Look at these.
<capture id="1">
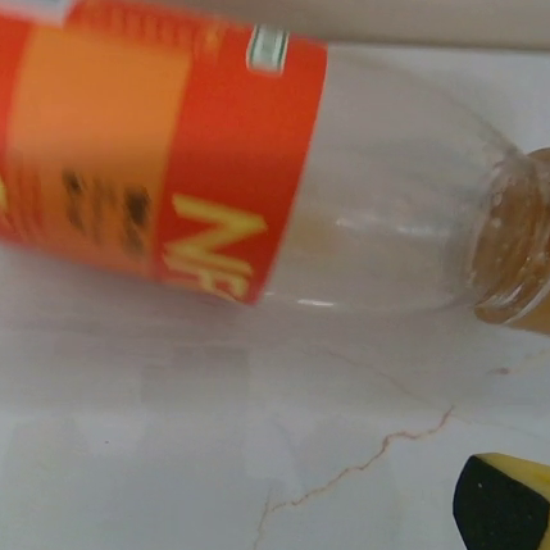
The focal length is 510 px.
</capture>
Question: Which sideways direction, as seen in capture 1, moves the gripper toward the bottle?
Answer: right

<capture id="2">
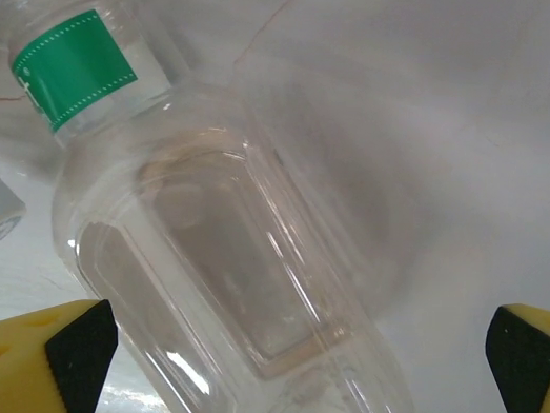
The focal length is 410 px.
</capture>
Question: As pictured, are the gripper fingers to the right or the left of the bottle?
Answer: right

